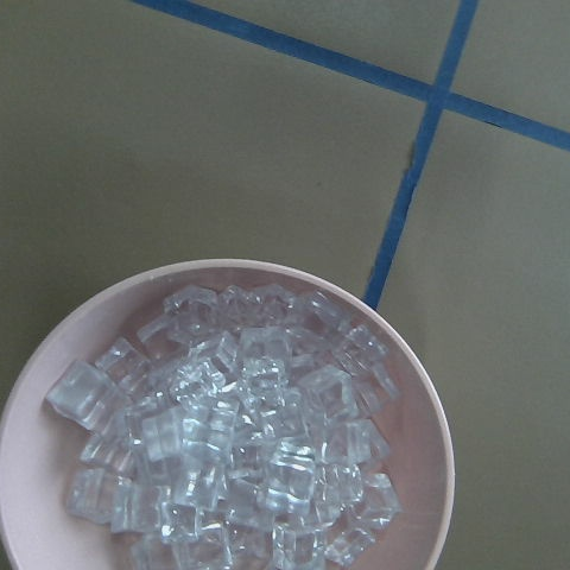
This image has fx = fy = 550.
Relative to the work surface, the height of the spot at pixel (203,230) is 0.0 cm.
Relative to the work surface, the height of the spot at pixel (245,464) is 5.7 cm.
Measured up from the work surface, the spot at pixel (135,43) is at 0.0 cm.
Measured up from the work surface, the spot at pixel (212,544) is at 5.4 cm.
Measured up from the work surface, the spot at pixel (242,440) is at 5.8 cm.
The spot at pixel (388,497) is 5.4 cm above the work surface.
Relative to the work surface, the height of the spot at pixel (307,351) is 5.4 cm.
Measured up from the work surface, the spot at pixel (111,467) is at 4.5 cm.
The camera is 32.6 cm above the work surface.
